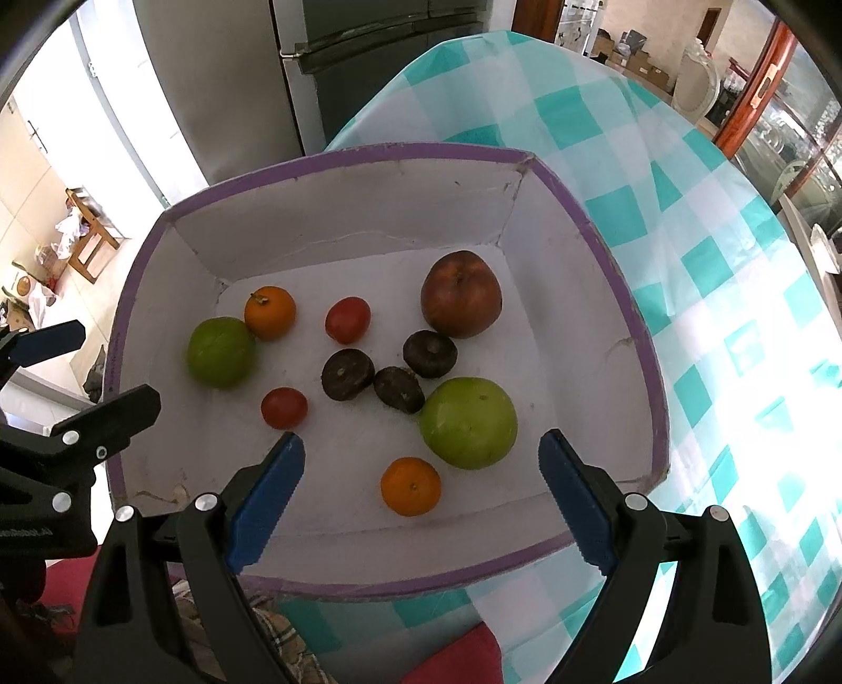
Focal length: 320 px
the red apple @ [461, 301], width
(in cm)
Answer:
Approx. 6.2 cm
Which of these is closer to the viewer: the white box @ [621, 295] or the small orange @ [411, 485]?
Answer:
The white box
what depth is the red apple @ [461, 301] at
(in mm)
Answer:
Approx. 227 mm
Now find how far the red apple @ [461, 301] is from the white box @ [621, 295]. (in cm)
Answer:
Approx. 11.0 cm
